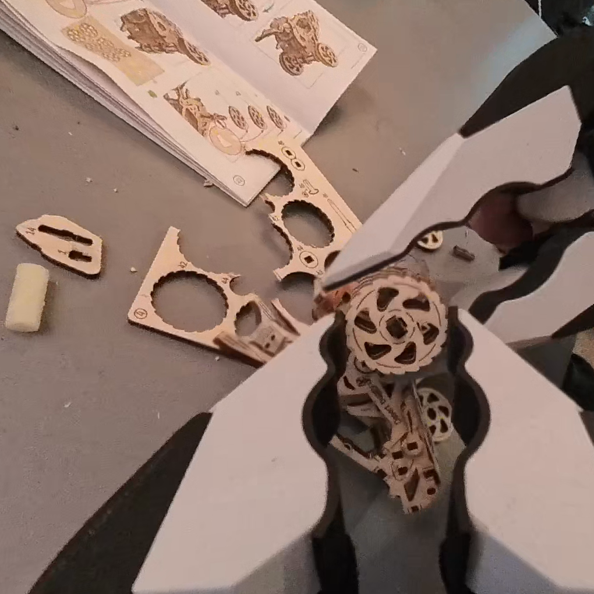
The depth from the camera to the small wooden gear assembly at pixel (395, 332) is 144 mm.
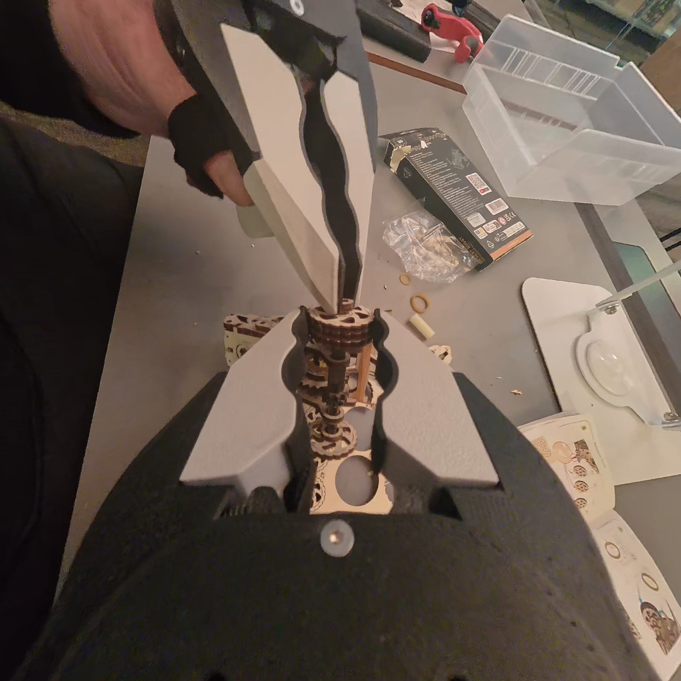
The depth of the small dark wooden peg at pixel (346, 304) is 132 mm.
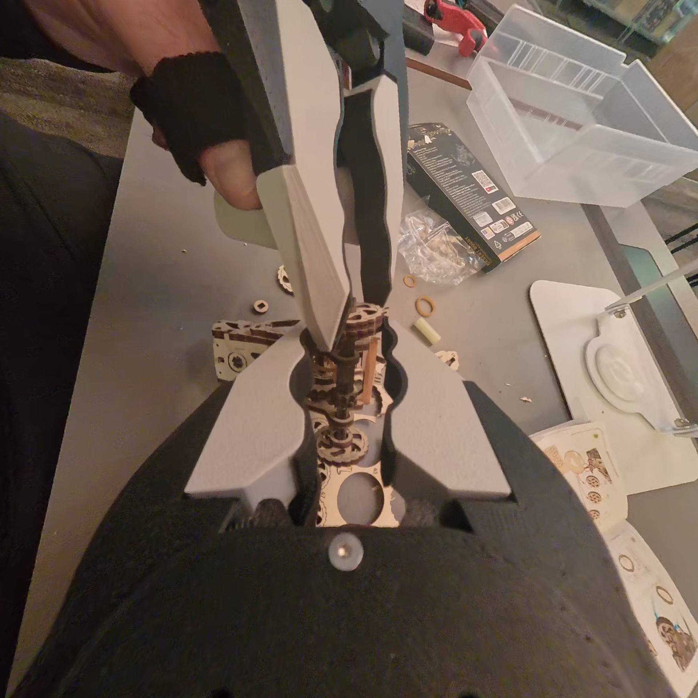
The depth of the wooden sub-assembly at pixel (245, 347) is 167 mm.
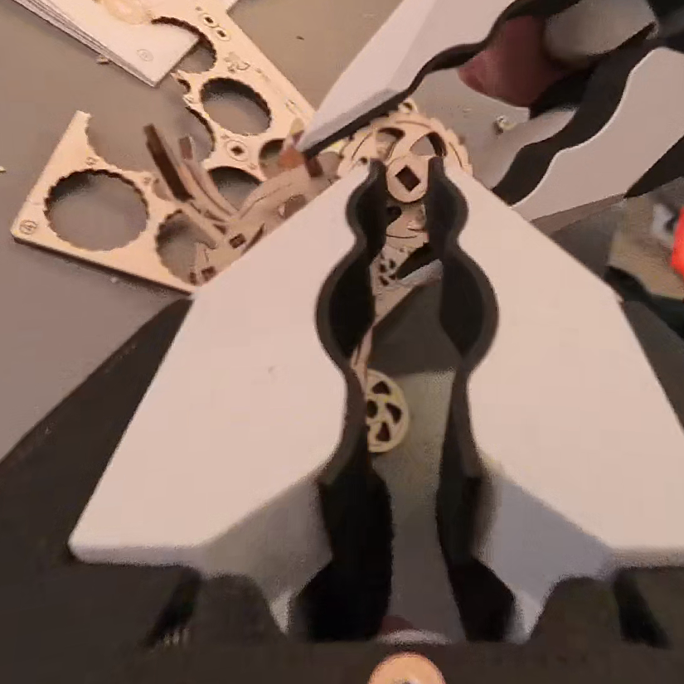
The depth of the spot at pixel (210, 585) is 66 mm.
